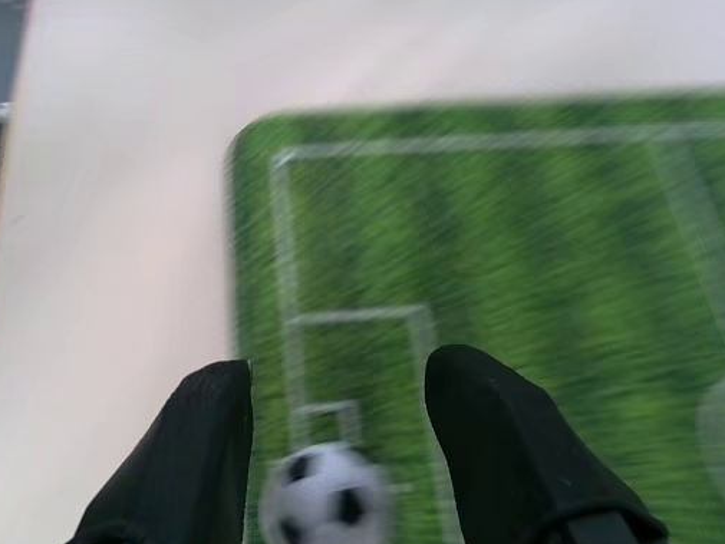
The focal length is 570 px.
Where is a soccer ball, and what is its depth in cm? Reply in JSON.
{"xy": [325, 503], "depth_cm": 11.1}
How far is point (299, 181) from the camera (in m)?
0.151
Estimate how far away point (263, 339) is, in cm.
13.3
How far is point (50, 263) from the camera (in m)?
0.143
